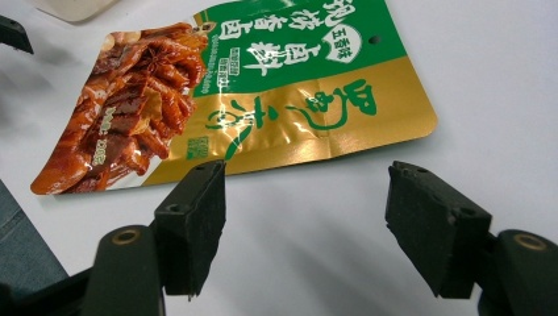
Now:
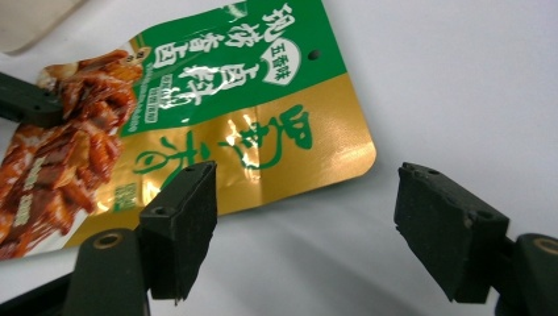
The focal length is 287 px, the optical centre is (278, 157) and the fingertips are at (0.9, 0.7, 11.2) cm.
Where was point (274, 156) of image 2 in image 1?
[340, 119]
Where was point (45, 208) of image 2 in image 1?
[121, 152]
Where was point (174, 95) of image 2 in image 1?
[242, 66]
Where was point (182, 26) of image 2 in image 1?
[245, 7]
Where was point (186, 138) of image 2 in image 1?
[254, 102]
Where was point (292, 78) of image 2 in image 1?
[354, 57]
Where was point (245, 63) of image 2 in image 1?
[307, 43]
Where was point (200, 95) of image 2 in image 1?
[266, 67]
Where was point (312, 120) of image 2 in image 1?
[375, 92]
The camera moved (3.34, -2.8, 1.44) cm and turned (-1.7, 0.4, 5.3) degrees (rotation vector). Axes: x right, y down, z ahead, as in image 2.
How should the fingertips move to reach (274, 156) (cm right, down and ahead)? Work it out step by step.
Match in image 1: (340, 119)
Lens distortion: small
Corrected for the turn = (340, 119) rotated by (1.7, -0.4, -5.3) degrees = (334, 105)
Disparity in x = 334 - 274 = 60 px
Pixels from centre = 334 - 278 = 56 px
Depth = (focal length * move right - pixels from centre * move ahead) / disparity = (287 * 3.34 - 56 * 1.44) / 60 = (958.58 - 80.64) / 60 = 877.94 / 60 = 14.6 cm
Right of the camera = (x - centre x) * depth / focal length = (274 - 278) * 14.6 / 287 = -0.2 cm
Down from the camera = (y - centre y) * depth / focal length = (156 - 157) * 14.6 / 287 = -0.1 cm
Offset = (right, down, depth) - fingertips = (-0.2, -0.1, 14.6) - (0.9, 0.7, 11.2) = (-1.1, -0.8, 3.4) cm
Between the fingers? no
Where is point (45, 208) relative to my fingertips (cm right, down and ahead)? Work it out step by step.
Match in image 1: (121, 152)
Lens distortion: small
Corrected for the turn = (121, 152) rotated by (1.7, -0.4, -5.3) degrees = (118, 158)
Disparity in x = 118 - 45 = 73 px
Pixels from centre = 118 - 278 = -160 px
Depth = (focal length * move right - pixels from centre * move ahead) / disparity = (287 * 3.34 - (-160) * 1.44) / 73 = (958.58 - (-230.4)) / 73 = 1188.98 / 73 = 16.3 cm
Right of the camera: about -13.4 cm
Down from the camera: about 2.9 cm
Offset = (right, down, depth) - fingertips = (-13.4, 2.9, 16.3) - (0.9, 0.7, 11.2) = (-14.3, 2.2, 5.1) cm
Between the fingers? no
